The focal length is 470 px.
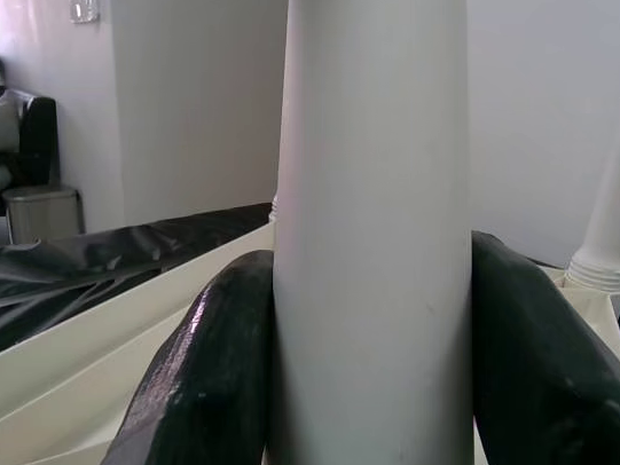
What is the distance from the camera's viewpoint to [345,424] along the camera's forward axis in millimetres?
69

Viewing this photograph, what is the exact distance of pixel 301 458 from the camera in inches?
2.81

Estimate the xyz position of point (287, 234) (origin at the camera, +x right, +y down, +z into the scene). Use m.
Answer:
(-0.004, 0.000, 0.079)

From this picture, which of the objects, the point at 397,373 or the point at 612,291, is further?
the point at 612,291

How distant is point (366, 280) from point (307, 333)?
13 millimetres

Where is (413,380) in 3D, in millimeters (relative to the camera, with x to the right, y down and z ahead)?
(16, 22, 69)

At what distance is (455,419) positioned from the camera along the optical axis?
0.07 m

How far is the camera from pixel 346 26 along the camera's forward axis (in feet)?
0.24

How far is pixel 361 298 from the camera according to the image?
0.07 meters

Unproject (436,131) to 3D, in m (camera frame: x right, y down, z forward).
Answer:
(0.020, -0.016, 0.074)

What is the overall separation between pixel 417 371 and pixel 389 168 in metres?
0.03

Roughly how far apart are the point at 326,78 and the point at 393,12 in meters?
0.01

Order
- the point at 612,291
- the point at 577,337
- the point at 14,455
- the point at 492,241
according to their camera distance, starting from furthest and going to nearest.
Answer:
the point at 612,291, the point at 14,455, the point at 492,241, the point at 577,337

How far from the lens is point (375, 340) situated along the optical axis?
0.07 meters

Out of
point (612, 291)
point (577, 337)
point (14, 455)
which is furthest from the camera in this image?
point (612, 291)

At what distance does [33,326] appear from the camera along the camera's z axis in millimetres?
358

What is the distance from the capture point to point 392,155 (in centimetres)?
7.1

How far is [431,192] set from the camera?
73mm

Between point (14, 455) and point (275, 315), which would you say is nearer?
point (275, 315)

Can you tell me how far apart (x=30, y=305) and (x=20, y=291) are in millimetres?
41

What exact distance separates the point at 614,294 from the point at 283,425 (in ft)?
1.46

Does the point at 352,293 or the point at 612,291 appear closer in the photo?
the point at 352,293
